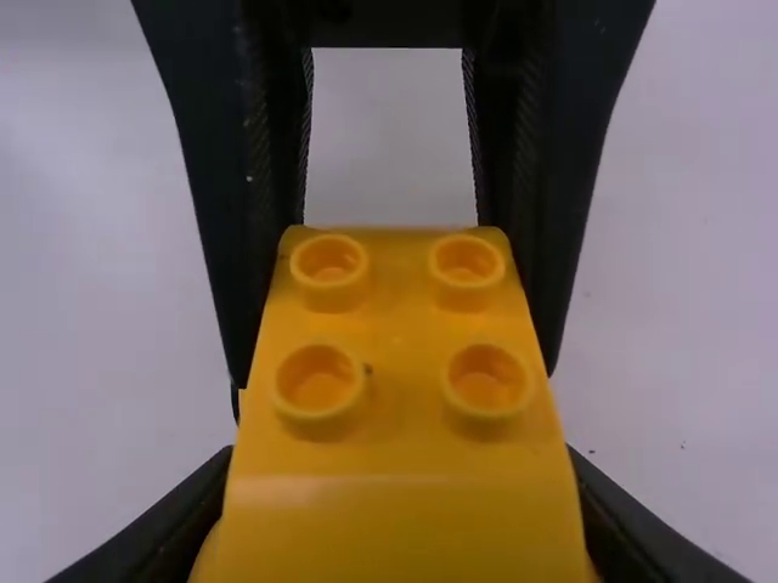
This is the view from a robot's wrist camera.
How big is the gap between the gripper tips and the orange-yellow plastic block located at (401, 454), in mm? 47 millimeters.
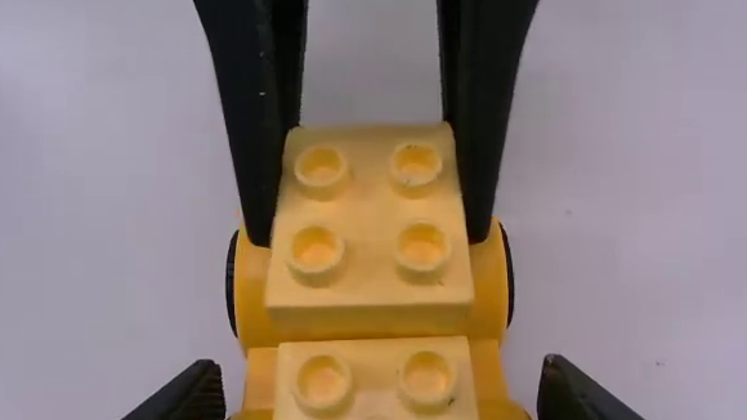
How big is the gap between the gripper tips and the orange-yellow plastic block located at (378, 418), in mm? 20 millimeters.
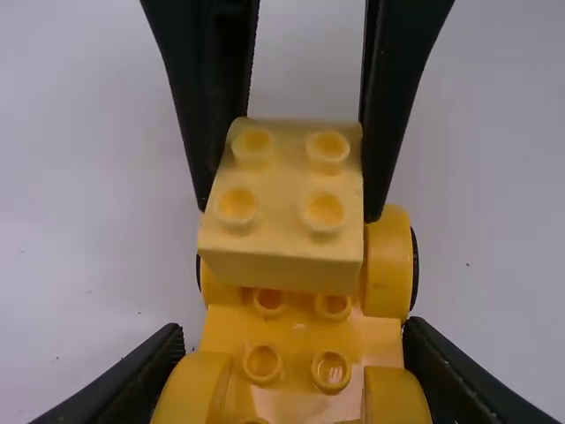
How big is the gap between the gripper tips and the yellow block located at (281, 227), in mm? 42 millimeters.
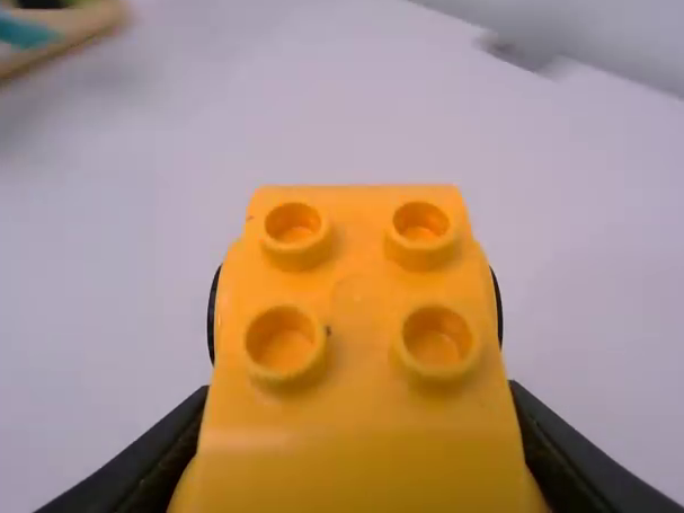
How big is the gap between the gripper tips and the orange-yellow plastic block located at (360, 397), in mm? 33 millimeters.
